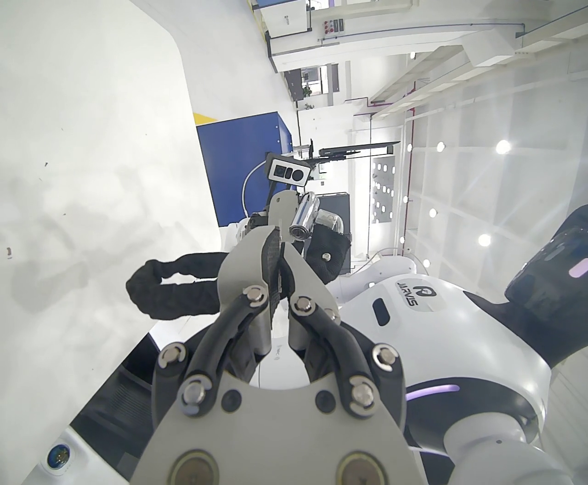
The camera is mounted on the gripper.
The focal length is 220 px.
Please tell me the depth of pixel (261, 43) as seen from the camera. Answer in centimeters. 427.1 centimeters
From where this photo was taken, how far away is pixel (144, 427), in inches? 24.6 inches
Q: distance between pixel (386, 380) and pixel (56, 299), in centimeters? 35.1 centimeters
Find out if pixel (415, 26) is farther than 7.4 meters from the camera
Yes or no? No
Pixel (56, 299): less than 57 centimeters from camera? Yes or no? Yes
